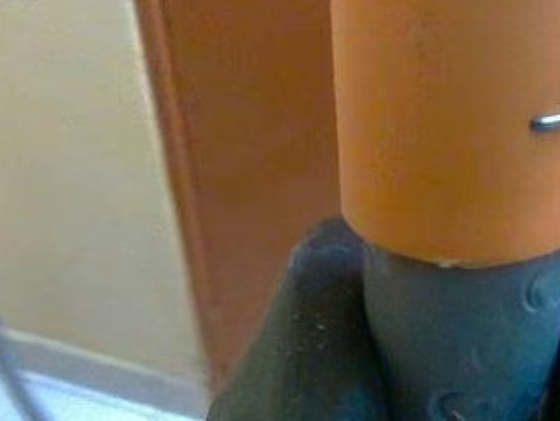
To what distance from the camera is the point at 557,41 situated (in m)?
0.05

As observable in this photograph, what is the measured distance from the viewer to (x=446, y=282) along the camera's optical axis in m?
0.06

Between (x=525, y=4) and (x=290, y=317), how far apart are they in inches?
1.44

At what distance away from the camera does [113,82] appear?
93.3 centimetres

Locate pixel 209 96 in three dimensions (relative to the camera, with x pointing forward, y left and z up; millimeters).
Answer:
(853, 80, 132)

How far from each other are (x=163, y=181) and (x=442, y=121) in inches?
36.65

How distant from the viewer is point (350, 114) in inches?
2.38

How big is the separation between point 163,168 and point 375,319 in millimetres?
882

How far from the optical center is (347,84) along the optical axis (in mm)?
60

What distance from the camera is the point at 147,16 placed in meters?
0.83

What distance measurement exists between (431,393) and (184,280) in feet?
3.31

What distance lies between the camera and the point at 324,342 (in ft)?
0.22

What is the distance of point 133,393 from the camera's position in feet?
3.88

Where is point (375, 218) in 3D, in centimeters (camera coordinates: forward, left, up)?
(6.1, -0.8, -0.1)

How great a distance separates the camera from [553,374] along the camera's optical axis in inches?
2.69

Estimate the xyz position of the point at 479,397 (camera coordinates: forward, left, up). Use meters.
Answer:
(0.065, -0.019, -0.017)

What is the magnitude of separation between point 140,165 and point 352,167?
0.95 meters

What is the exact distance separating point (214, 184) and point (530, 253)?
862 millimetres
